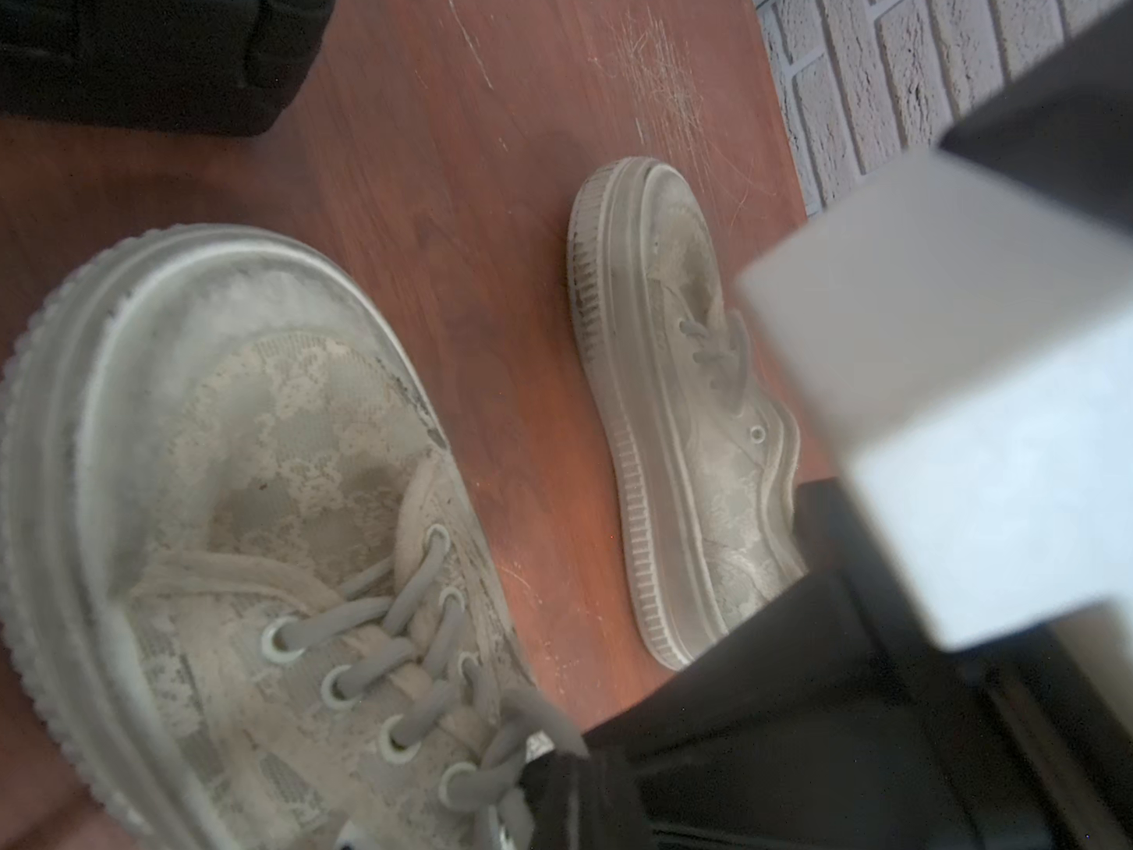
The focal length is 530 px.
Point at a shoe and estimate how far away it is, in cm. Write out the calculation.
Position in the image: (706, 442)
Endpoints: (604, 423), (763, 389)
Size in pixels = sqrt((763 - 604)**2 + (423 - 389)**2) = 163 px
Real size ~ 7.9 cm
Depth = focal length * real size / size in pixels = 530 * 7.9 / 163 = 25.7 cm
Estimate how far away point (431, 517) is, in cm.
13.5
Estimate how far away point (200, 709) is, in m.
0.10
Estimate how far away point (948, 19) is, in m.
0.52
